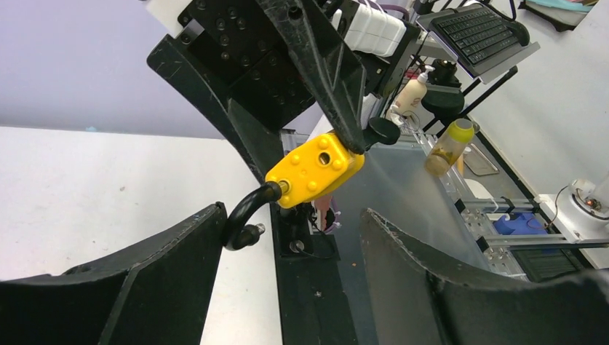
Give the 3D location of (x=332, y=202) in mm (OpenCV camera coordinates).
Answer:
(67, 73, 766)

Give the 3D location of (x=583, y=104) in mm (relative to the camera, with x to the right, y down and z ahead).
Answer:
(1714, -418, 1935)

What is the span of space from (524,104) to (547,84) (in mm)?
194

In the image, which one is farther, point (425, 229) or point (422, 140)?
point (422, 140)

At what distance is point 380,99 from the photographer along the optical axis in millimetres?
578

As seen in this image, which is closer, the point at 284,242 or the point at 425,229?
the point at 284,242

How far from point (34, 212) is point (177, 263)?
69.0cm

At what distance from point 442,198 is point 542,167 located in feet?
5.97

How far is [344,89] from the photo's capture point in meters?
0.20

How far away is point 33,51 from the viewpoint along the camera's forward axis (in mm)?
665

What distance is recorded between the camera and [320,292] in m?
0.60

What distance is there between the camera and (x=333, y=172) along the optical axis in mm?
154

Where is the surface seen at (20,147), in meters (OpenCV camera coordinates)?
(-0.632, -0.056, 0.687)

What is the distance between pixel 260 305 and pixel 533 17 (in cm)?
271.8

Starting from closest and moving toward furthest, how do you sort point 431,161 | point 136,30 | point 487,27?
point 136,30, point 487,27, point 431,161

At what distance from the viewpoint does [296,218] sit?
0.67m

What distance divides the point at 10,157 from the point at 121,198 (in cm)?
26.3

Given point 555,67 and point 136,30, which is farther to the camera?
point 555,67

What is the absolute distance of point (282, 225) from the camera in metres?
0.68

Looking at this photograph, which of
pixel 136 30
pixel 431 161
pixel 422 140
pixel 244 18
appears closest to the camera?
pixel 244 18

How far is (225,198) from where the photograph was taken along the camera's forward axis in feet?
2.33

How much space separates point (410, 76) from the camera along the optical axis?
1.24 m

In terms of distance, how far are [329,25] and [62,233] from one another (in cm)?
63.5
